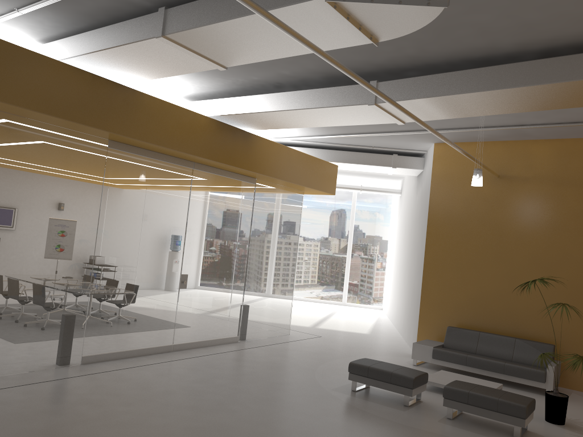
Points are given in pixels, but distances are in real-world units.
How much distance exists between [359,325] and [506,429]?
25.7 feet

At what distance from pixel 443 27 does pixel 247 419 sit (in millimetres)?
4834

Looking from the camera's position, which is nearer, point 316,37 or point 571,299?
point 316,37

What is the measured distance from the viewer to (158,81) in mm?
8419

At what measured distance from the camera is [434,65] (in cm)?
650

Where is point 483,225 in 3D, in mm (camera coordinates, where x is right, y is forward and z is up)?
(3818, 10031, -141)

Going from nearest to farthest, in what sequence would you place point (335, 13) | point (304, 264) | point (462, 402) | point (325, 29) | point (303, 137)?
point (335, 13) → point (325, 29) → point (462, 402) → point (303, 137) → point (304, 264)

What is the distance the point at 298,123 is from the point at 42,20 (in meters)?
3.93

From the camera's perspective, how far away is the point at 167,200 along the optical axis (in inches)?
330

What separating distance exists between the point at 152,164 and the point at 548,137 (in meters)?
7.18

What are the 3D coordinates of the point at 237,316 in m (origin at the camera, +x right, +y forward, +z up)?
(-1.07, 9.96, -1.94)

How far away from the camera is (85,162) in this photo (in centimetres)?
713

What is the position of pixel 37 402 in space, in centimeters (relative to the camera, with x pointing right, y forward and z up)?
(-281, 558, -203)

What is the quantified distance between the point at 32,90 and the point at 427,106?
493cm

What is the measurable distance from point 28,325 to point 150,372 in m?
1.74

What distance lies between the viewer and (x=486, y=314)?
982 cm

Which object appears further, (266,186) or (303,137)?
(303,137)

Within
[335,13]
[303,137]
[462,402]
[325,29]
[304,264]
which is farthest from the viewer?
[304,264]

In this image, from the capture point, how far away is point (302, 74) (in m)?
7.33

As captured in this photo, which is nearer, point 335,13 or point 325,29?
point 335,13

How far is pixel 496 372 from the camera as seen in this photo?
8.64 m

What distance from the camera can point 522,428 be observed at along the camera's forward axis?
6362 millimetres

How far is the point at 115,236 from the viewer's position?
7617 millimetres
